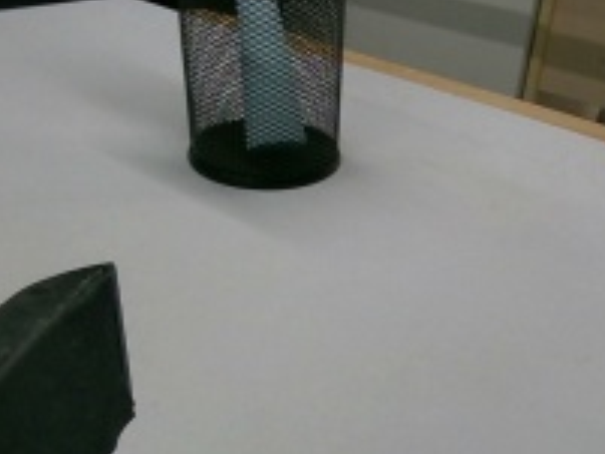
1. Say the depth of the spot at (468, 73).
158.0 centimetres
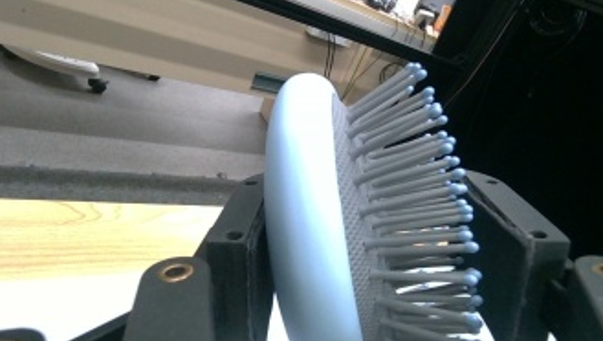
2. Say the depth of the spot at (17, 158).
121.4 centimetres
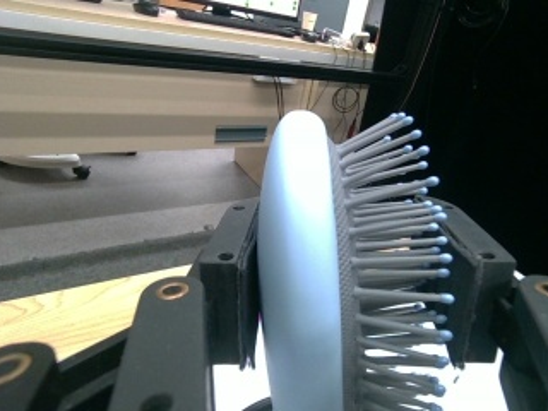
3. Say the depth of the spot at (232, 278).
7.9 centimetres
